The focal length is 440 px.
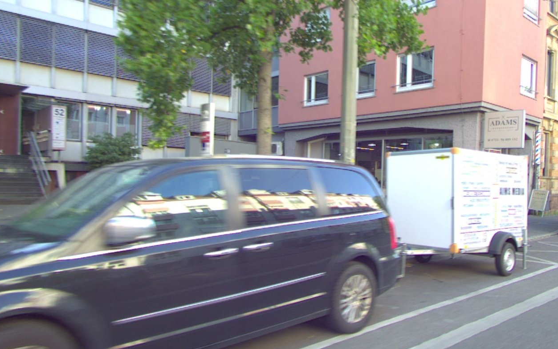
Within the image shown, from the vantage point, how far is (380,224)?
482cm

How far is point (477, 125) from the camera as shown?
1601 centimetres

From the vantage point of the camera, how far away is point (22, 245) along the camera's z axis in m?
2.81

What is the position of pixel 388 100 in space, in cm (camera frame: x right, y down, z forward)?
(456, -295, 1855)

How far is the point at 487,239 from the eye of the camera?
7.32 meters

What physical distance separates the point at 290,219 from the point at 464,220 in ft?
13.2

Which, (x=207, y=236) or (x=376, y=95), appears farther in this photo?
(x=376, y=95)

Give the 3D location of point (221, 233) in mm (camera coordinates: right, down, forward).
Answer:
(-450, 444, 3416)

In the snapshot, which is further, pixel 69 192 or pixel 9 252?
pixel 69 192

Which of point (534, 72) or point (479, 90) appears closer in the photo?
point (479, 90)

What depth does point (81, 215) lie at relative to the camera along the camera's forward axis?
299 centimetres

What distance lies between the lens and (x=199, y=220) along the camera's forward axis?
335cm

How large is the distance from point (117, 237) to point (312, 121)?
1954 cm

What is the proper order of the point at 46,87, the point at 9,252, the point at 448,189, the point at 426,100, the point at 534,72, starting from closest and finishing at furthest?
the point at 9,252 < the point at 448,189 < the point at 426,100 < the point at 534,72 < the point at 46,87

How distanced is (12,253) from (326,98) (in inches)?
772

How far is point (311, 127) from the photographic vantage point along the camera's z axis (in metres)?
22.4

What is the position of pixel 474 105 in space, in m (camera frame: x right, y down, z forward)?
(6.98, -2.37, 15.92)

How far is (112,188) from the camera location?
10.7 ft

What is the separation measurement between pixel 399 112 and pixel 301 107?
5.81m

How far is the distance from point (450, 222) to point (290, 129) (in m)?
17.1

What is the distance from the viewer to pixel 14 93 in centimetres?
1971

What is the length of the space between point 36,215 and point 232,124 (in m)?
24.2

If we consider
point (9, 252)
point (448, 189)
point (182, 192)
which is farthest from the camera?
point (448, 189)
